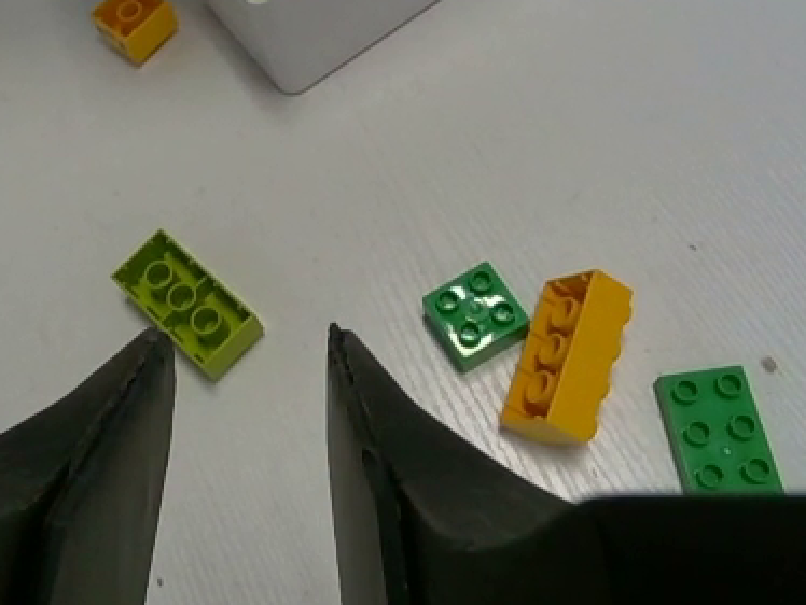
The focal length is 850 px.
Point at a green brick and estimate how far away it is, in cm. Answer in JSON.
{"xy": [473, 313], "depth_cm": 34.1}
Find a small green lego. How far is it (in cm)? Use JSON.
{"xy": [167, 285], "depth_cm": 37.1}
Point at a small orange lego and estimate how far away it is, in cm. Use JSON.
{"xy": [134, 18], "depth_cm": 43.9}
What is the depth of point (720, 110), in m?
0.376
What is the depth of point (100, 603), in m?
0.092
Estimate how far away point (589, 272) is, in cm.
32.5
